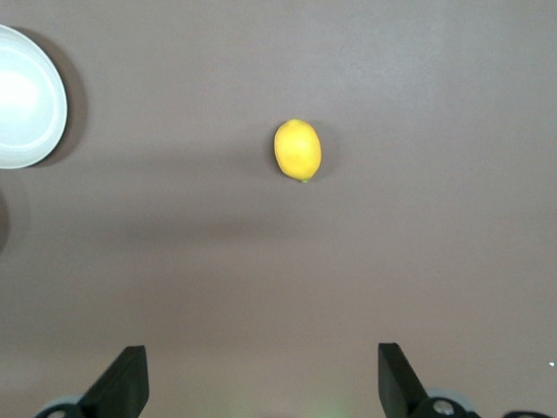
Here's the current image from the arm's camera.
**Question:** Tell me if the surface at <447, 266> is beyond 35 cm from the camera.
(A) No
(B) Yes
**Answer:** (B)

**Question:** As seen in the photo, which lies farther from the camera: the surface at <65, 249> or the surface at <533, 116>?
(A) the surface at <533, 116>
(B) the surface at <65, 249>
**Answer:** (B)

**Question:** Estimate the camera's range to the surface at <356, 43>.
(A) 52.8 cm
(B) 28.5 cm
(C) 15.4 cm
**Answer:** (A)

